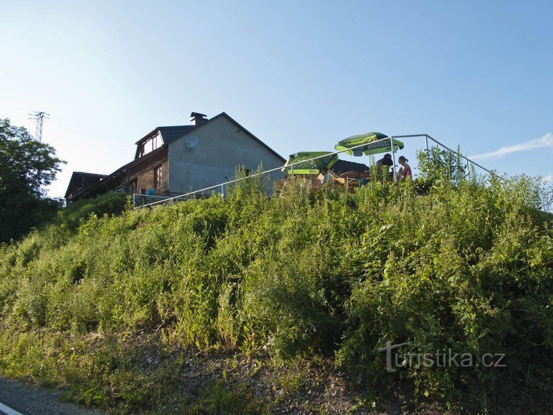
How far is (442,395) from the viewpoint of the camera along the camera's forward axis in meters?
4.97

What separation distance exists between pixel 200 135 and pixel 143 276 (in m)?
22.5

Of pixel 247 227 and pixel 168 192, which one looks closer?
pixel 247 227

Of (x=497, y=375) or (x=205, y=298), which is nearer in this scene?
(x=497, y=375)

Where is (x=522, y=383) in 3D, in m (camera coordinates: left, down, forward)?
(-2.78, 1.99, 5.14)

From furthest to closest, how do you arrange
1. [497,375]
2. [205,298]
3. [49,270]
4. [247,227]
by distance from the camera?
1. [49,270]
2. [247,227]
3. [205,298]
4. [497,375]

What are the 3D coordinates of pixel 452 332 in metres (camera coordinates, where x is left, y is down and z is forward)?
(-2.02, 1.44, 5.21)

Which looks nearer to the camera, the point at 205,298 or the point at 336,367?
the point at 336,367

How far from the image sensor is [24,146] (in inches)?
1120

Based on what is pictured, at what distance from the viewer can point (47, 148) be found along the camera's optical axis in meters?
29.8

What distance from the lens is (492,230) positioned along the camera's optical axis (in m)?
6.39

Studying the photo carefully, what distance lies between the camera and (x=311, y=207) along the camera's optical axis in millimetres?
10000

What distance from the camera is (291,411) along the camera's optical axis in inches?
218

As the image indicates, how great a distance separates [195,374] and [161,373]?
51cm

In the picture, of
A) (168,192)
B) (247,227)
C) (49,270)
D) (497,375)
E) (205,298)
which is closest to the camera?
(497,375)

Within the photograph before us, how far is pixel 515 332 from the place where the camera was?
16.7 ft

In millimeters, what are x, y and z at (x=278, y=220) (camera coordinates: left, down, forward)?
(-34, 267, 9555)

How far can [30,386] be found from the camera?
281 inches

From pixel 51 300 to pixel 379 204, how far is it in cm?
825

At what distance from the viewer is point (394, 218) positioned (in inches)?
291

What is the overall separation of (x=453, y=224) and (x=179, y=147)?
25385 mm

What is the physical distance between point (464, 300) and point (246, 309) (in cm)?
336

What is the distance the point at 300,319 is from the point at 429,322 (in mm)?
1656
